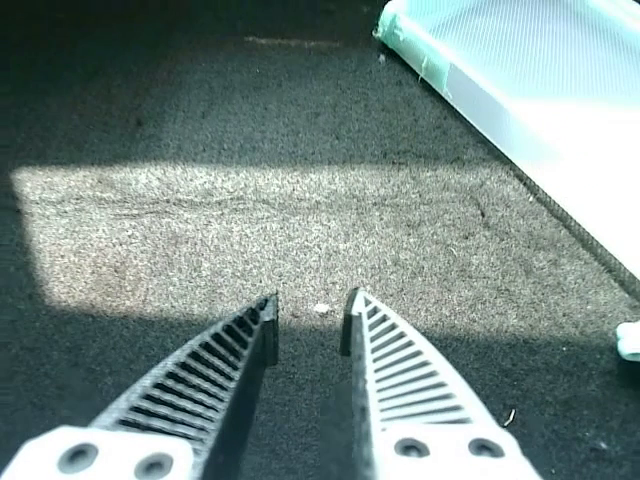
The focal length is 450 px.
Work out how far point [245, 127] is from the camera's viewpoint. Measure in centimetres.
23.6 centimetres
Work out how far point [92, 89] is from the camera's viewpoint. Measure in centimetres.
25.1 centimetres
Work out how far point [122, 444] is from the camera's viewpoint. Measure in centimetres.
6.7 centimetres
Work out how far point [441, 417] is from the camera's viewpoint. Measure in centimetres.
8.6 centimetres
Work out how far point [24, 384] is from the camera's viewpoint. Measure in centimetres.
18.3 centimetres
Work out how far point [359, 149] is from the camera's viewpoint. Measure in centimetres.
22.8 centimetres
